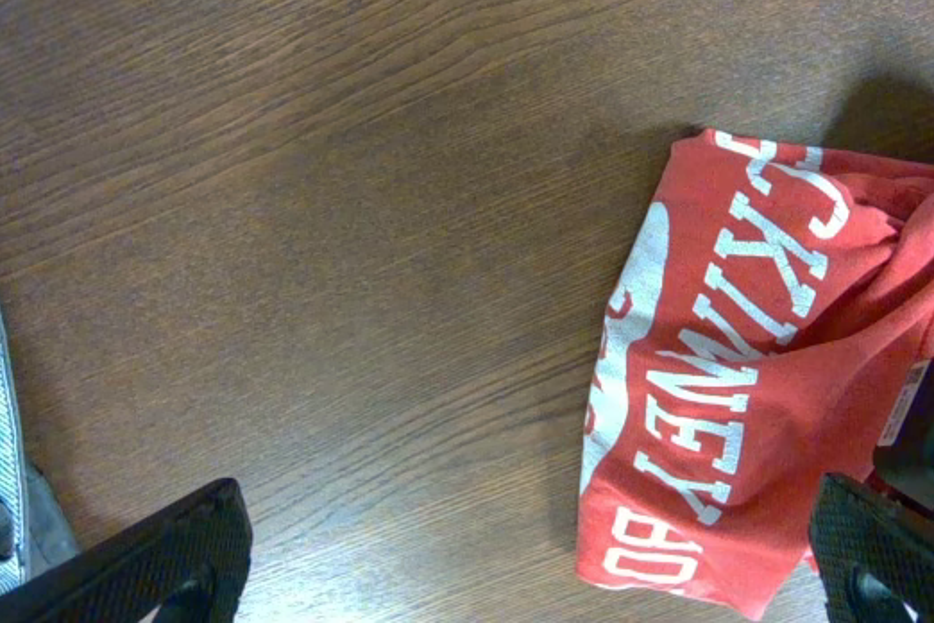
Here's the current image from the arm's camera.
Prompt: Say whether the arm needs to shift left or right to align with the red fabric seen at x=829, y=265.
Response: right

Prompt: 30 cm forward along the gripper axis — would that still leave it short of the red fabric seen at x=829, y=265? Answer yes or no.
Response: No.

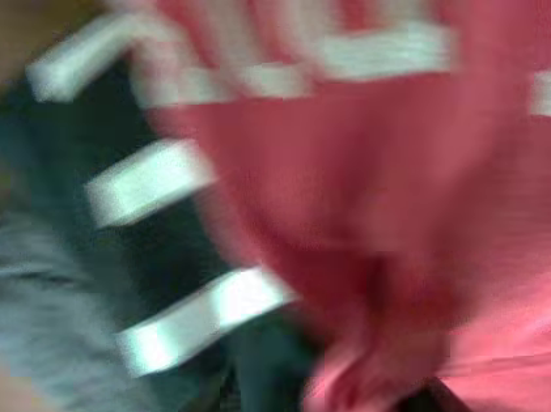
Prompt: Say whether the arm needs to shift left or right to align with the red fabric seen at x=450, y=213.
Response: right

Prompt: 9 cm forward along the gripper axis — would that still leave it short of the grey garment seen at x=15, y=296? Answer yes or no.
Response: No.

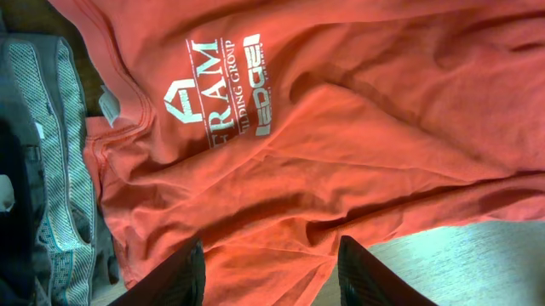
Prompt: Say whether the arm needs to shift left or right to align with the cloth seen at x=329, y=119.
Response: right

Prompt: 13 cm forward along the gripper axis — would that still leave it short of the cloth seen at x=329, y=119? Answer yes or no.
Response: Yes.

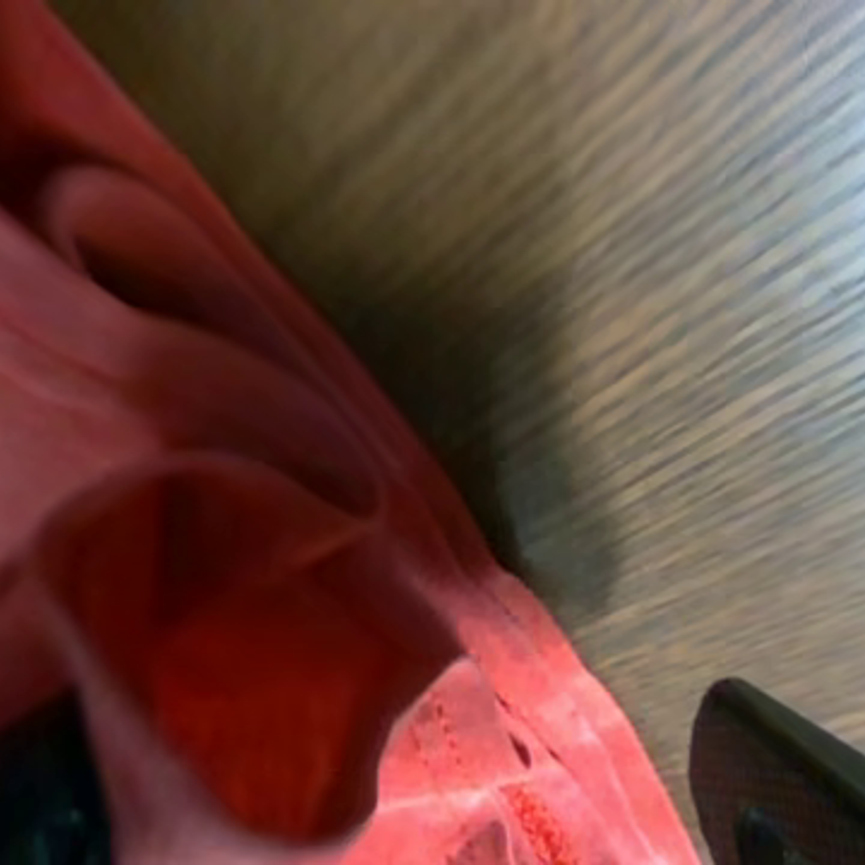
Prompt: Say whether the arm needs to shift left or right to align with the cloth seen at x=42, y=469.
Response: left

